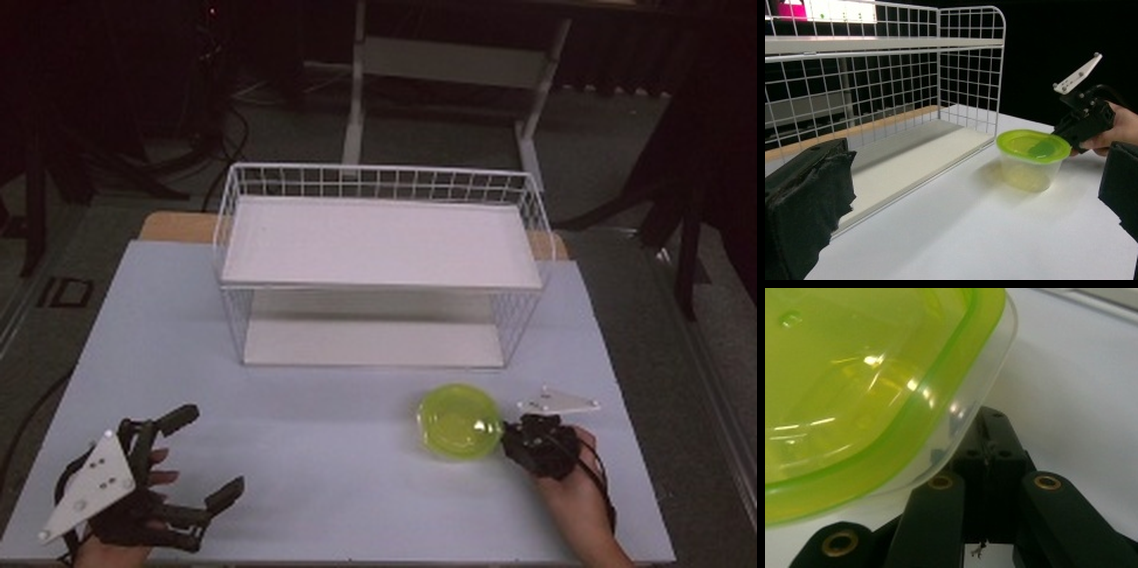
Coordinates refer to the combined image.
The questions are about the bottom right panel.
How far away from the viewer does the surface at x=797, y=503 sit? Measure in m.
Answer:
about 0.096 meters
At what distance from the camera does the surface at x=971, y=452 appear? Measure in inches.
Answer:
about 3.3 inches
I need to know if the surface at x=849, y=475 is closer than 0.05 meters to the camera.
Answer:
no
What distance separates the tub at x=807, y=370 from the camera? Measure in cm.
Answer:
about 13.6 centimeters
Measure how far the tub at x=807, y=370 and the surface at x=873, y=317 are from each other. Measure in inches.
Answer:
about 1.7 inches
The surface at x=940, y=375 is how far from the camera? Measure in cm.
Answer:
about 12.0 centimeters
